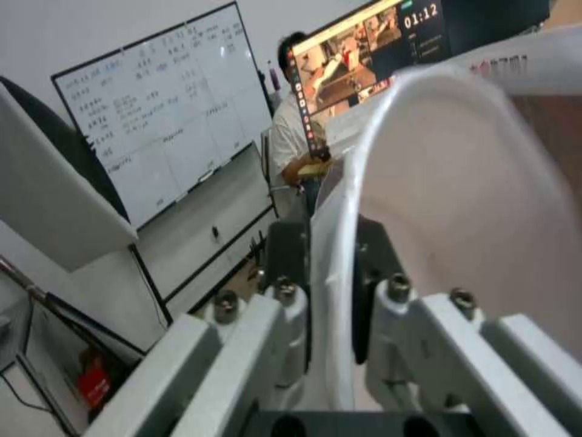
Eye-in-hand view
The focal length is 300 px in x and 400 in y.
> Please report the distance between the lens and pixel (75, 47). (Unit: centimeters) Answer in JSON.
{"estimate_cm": 216}
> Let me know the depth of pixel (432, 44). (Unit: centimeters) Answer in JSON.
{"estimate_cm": 117}
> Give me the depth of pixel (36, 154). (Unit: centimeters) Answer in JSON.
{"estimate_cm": 109}
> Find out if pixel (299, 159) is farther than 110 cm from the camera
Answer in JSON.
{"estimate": true}
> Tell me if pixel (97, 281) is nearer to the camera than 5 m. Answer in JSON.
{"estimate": true}
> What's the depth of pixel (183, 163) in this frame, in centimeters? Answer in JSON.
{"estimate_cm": 261}
